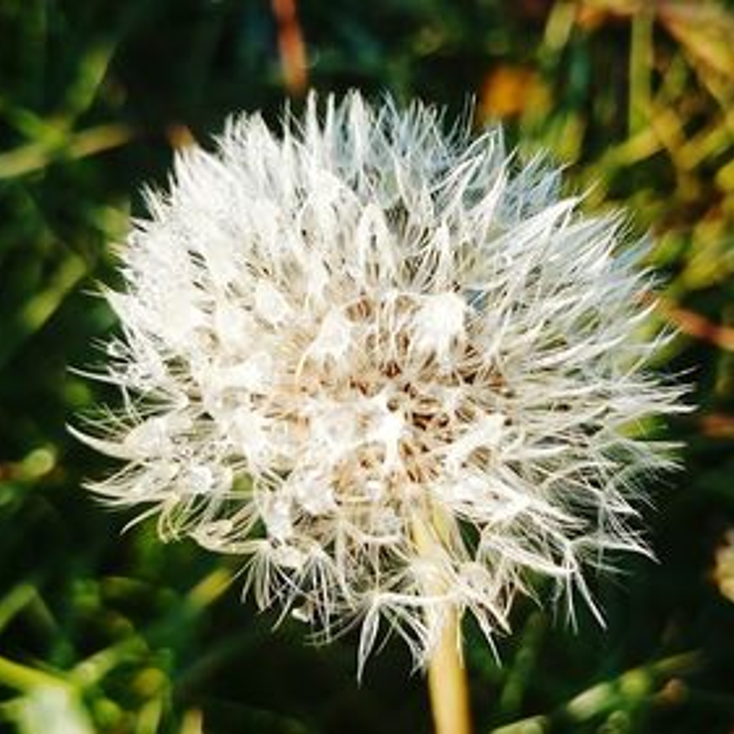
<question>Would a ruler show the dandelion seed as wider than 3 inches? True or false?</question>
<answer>false</answer>
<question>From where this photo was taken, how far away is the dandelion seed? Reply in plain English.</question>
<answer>The dandelion seed lies at roughly 6.6 inches from the camera.</answer>
